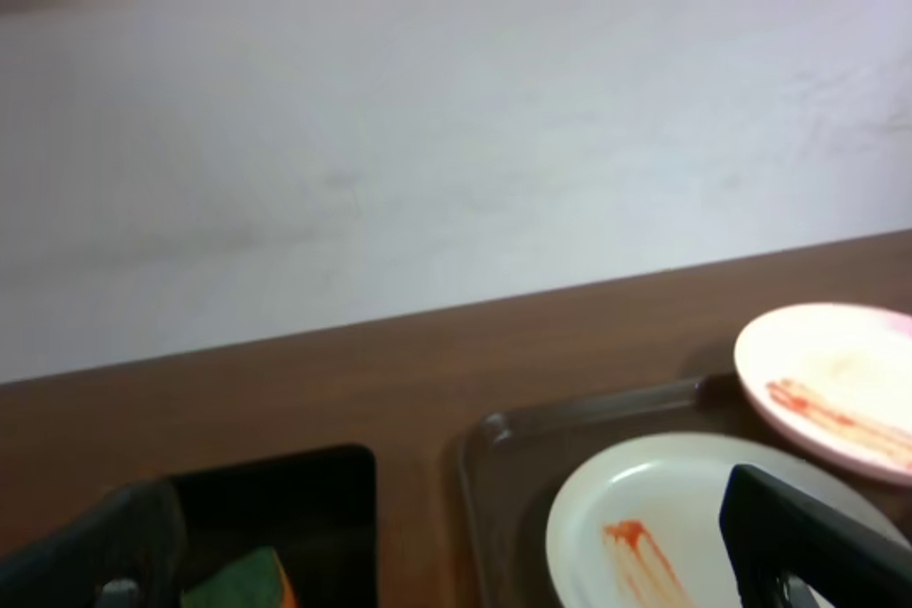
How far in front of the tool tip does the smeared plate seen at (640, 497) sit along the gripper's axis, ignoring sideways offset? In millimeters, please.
It's 198 mm.
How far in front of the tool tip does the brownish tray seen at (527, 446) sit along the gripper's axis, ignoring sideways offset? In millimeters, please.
It's 262 mm.
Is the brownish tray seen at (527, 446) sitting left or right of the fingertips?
Right, judging by the image.
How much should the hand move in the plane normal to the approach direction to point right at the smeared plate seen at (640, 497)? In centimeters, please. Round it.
In the tool frame, pointing the fingers straight at the smeared plate seen at (640, 497) calls for a shift of 12 cm to the right and 20 cm down.
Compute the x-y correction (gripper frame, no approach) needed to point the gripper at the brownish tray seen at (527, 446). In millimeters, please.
Shift 56 mm to the right and 212 mm down.
